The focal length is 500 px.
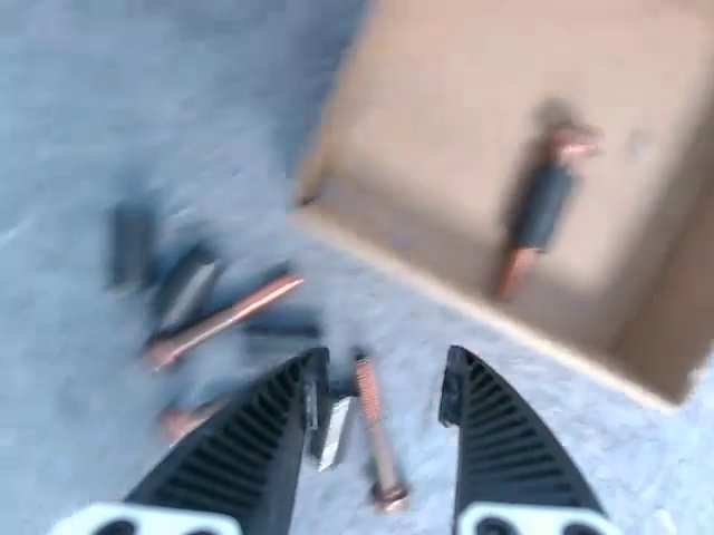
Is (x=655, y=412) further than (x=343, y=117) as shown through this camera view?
Yes

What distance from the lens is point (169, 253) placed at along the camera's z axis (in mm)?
214

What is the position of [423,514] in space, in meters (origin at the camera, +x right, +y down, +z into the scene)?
(0.025, 0.117, 0.239)

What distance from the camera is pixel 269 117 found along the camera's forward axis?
20.6 cm

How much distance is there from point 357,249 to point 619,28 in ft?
0.467

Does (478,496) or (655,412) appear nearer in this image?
(478,496)

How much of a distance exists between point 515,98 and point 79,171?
181 mm

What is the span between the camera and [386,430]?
0.758 ft

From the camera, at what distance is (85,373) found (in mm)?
222

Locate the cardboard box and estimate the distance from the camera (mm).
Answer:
(446, 166), 208 mm

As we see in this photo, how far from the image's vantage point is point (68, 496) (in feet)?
0.762

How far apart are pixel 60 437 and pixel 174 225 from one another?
0.111m

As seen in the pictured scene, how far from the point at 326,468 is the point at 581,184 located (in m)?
0.169

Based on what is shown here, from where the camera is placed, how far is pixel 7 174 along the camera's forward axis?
0.207m

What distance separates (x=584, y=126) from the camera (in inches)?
8.15

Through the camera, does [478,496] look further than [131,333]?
No

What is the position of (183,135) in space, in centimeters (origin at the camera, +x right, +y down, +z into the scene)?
(-7.7, -5.4, 20.6)

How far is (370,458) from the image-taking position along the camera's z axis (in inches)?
9.20
